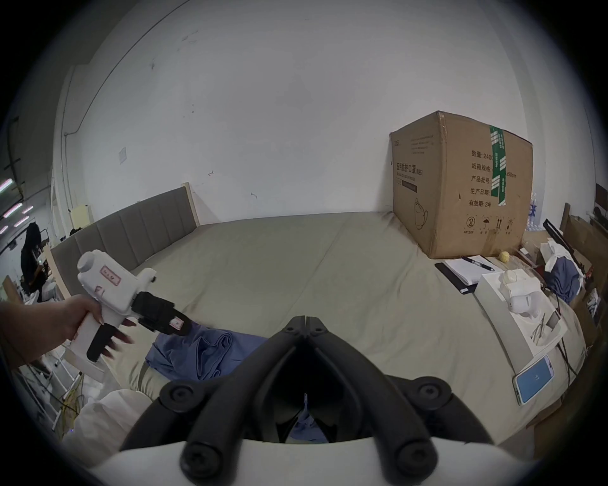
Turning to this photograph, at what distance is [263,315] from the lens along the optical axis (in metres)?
0.41

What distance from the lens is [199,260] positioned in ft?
2.40

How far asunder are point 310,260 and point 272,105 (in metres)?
1.00

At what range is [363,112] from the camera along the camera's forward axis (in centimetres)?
84.1

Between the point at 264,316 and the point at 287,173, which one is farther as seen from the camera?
the point at 287,173

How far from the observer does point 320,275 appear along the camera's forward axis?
538 millimetres

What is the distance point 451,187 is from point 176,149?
178.1 centimetres

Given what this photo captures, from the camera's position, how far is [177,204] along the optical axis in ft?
3.68

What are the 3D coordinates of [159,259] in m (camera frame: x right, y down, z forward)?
(-0.825, 0.093, 0.815)

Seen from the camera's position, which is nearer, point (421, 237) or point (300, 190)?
point (421, 237)

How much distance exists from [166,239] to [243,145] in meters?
0.84

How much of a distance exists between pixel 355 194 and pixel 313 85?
2.453ft

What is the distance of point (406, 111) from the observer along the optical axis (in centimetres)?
77.3

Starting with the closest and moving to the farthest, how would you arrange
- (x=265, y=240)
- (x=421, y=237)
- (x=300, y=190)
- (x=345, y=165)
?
(x=421, y=237), (x=265, y=240), (x=345, y=165), (x=300, y=190)

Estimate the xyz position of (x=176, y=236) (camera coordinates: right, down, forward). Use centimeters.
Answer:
(-93.2, -5.0, 111.0)

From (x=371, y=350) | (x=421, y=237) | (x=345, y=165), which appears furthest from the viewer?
(x=345, y=165)

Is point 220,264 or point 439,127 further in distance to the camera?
point 220,264

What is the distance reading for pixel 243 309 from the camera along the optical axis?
0.44 metres

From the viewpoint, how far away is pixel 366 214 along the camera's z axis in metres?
1.02

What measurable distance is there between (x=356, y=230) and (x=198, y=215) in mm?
1278

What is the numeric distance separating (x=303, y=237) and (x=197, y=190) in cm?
104.8

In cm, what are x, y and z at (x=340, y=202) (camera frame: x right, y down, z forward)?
(23.5, -26.4, 111.5)

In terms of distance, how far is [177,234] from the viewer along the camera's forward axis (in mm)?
1120
